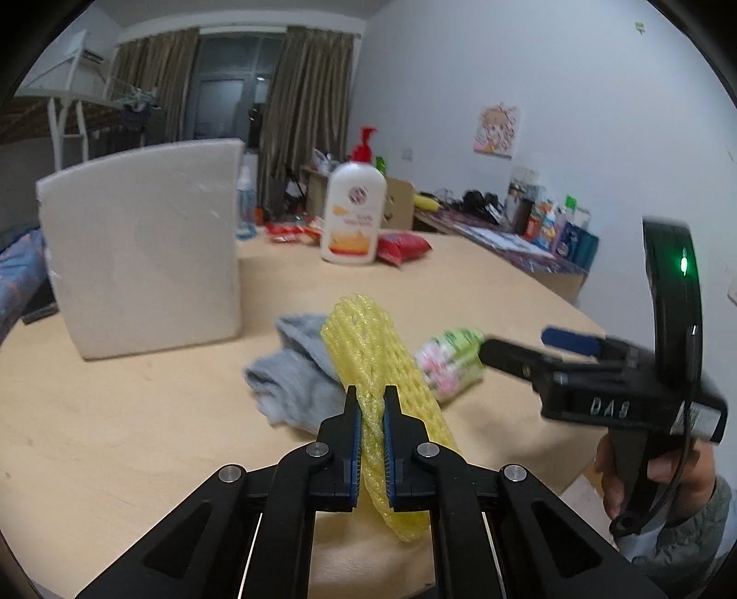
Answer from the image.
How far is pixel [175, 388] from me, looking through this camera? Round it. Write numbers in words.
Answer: seventeen centimetres
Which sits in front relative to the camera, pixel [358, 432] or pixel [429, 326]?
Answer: pixel [358, 432]
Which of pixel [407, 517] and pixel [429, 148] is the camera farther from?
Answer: pixel [429, 148]
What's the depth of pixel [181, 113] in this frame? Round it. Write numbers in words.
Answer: two hundred eleven centimetres
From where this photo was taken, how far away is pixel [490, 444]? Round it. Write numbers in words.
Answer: seventeen centimetres
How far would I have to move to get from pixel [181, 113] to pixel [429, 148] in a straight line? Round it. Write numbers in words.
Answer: two hundred ninety-eight centimetres
